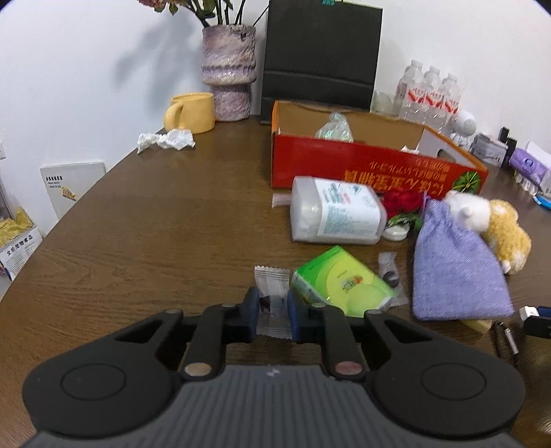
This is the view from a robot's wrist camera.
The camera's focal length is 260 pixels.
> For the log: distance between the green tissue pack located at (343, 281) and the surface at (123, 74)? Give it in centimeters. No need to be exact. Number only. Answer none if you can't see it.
83
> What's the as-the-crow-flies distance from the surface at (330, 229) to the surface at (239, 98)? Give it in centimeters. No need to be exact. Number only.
47
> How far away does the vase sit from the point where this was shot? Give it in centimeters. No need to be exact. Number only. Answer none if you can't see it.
48
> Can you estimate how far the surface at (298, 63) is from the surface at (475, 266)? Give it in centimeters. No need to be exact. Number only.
52
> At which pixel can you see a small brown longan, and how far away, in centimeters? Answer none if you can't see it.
none
